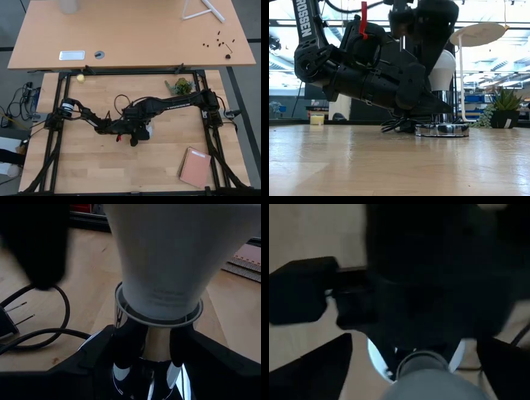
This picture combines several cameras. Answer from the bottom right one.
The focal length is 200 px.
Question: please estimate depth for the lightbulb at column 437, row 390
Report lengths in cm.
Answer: 7.8 centimetres.

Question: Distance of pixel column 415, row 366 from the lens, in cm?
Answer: 12.1 centimetres.

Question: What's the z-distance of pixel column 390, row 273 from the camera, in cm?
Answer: 5.1 centimetres.

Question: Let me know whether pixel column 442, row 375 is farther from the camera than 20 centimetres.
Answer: No.

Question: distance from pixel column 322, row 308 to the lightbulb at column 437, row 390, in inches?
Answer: 2.9 inches.

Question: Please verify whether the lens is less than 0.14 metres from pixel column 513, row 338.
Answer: No.

